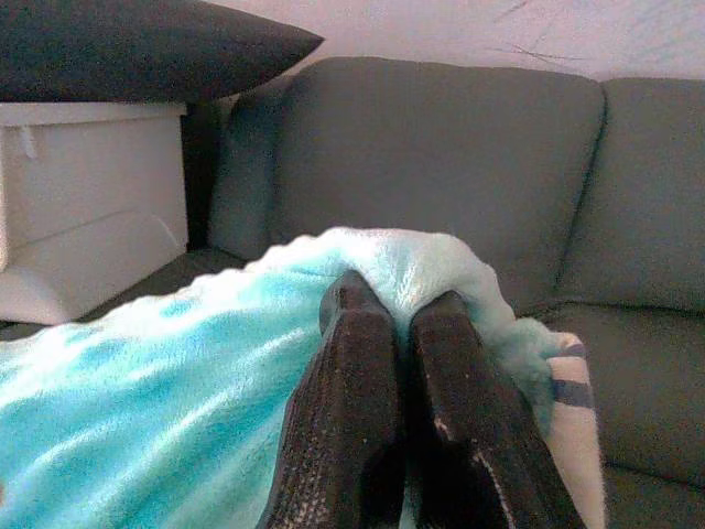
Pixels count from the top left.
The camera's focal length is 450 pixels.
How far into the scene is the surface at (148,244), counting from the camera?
Estimated at 71.5 cm.
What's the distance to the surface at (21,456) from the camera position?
Somewhere near 9.7 cm.
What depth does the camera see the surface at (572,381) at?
Somewhere near 9.6 cm.
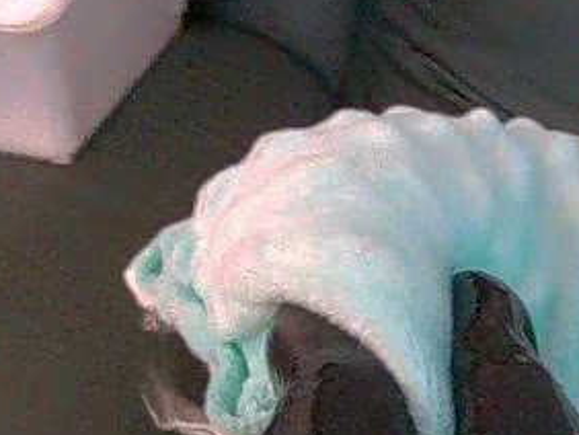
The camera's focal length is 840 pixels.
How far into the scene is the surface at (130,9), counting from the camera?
Estimated at 55.1 cm.
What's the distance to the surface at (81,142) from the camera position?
Somewhere near 51.2 cm.
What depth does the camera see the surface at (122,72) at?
Somewhere near 56.3 cm.
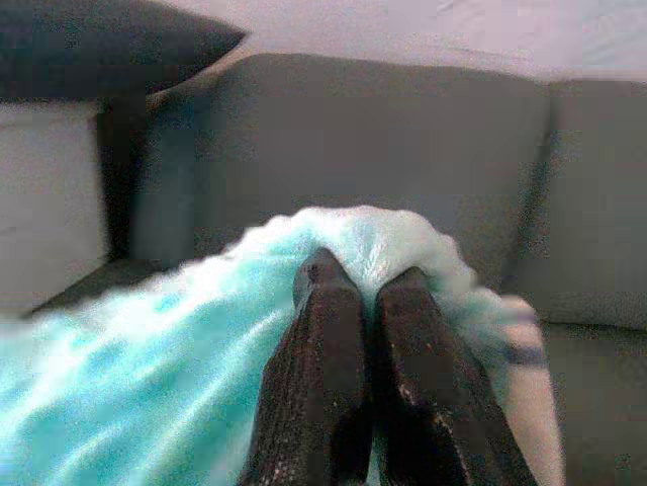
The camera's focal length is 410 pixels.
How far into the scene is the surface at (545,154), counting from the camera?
Estimated at 52.3 cm.
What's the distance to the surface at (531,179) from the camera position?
Somewhere near 52.3 cm.
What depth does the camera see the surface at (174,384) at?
Somewhere near 9.4 cm.
